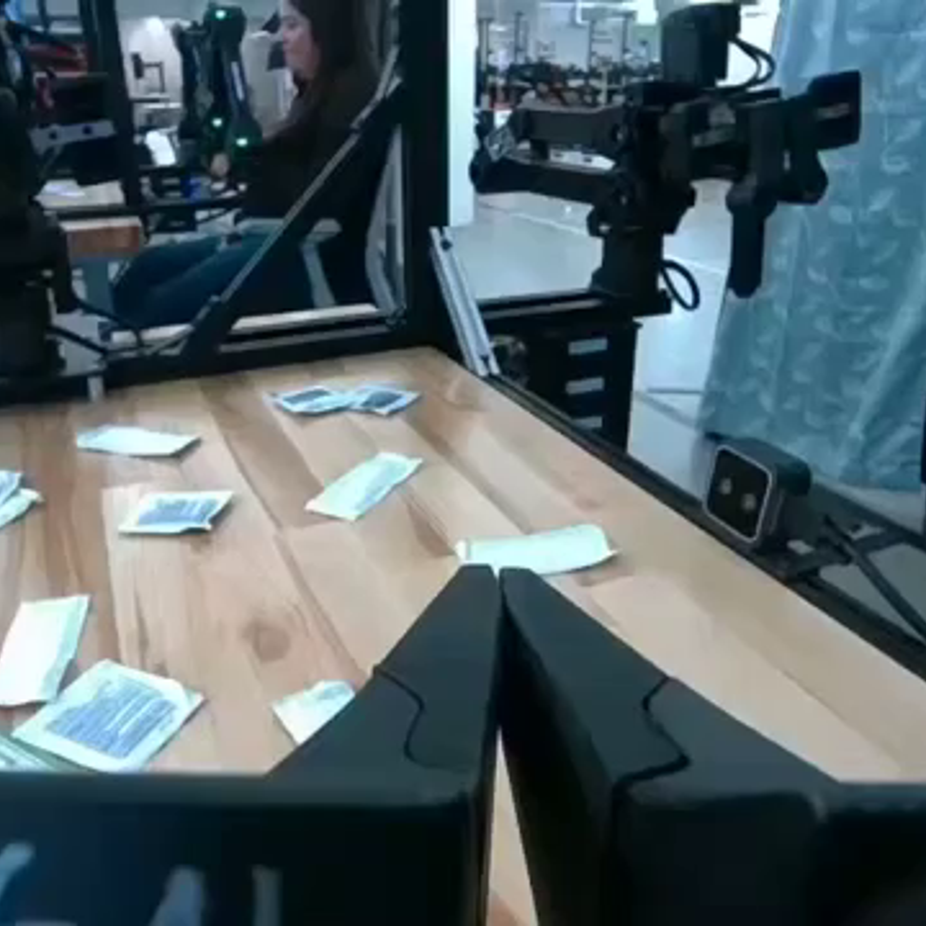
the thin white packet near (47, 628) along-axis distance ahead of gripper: 25.3 centimeters
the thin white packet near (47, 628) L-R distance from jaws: Left 19.7 centimeters
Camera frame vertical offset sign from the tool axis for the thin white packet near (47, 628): Down
